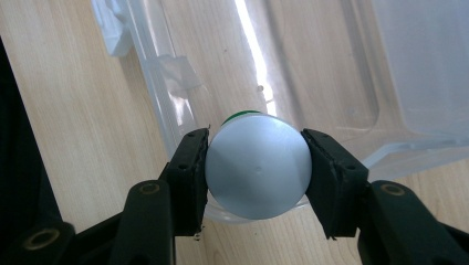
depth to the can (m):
0.084
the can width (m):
0.038
